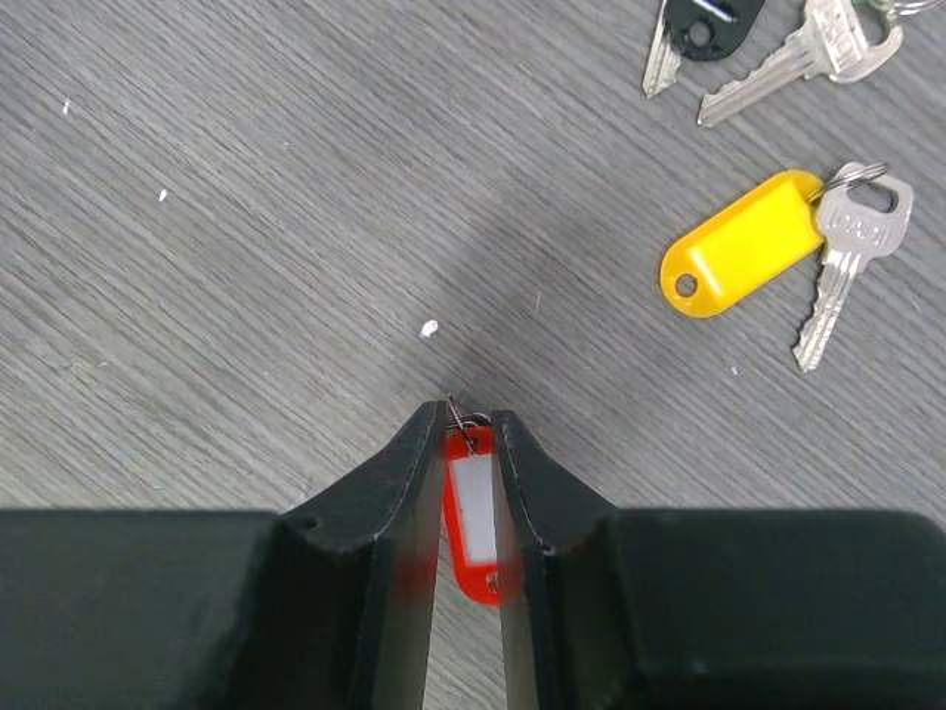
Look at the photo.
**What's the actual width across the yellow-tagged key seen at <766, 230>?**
Probably around 0.8 inches.

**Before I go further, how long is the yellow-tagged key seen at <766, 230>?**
Looks like 1.7 inches.

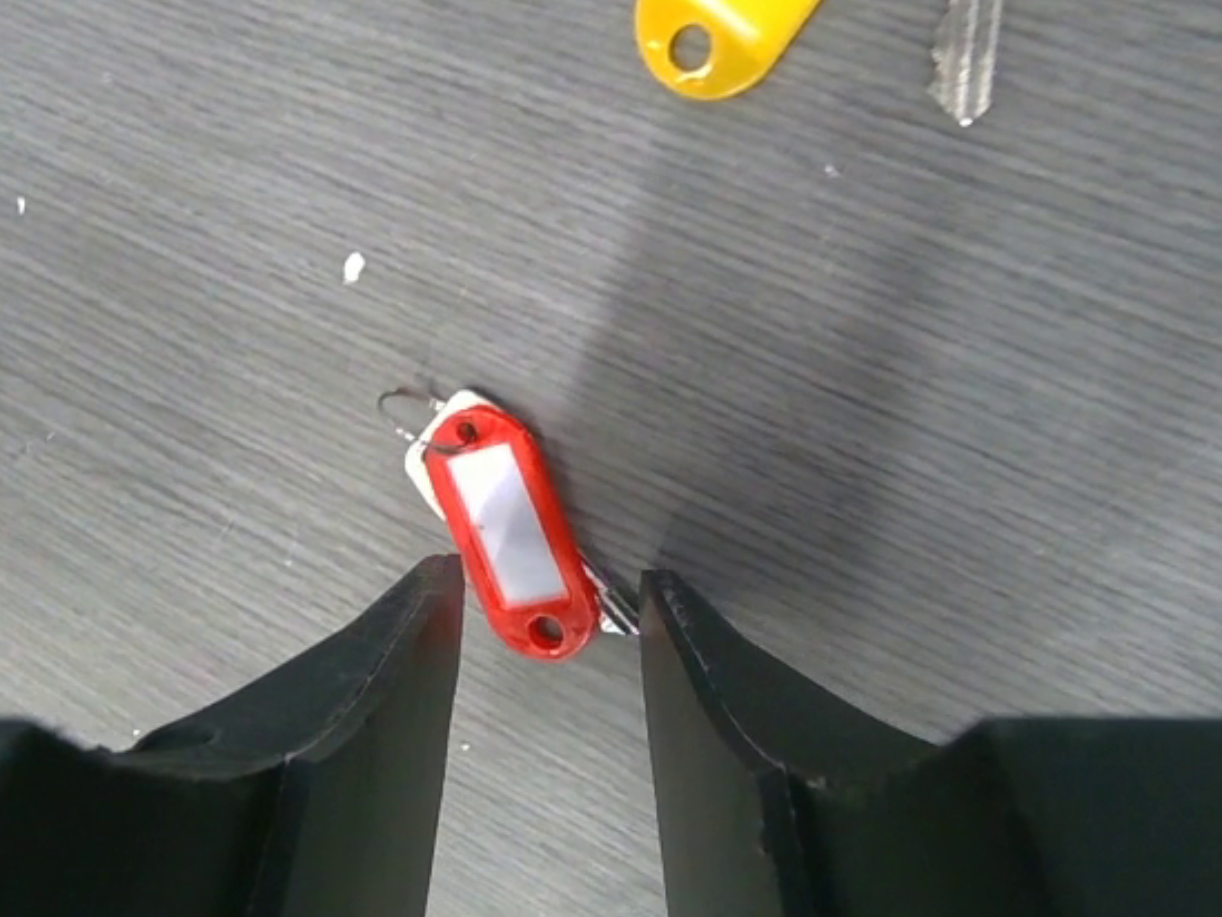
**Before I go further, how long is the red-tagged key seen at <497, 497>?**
Looks like 1.9 inches.

